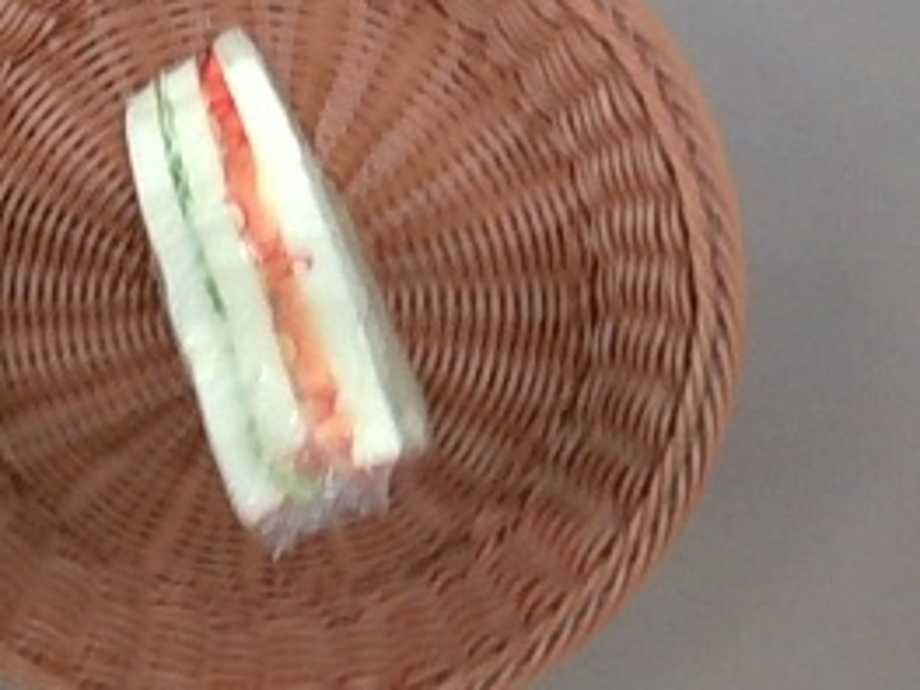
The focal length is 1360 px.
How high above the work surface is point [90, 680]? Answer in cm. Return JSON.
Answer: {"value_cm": 5.0}
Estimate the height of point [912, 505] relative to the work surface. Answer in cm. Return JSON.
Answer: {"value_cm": 0.0}
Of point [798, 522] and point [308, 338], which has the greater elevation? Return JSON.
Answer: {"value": "point [308, 338]"}
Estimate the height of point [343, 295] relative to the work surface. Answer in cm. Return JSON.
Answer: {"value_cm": 10.3}
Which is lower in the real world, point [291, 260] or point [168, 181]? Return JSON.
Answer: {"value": "point [168, 181]"}
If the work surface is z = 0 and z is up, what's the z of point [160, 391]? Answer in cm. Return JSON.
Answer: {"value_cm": 1.7}
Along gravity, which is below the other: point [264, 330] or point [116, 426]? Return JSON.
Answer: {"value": "point [116, 426]"}
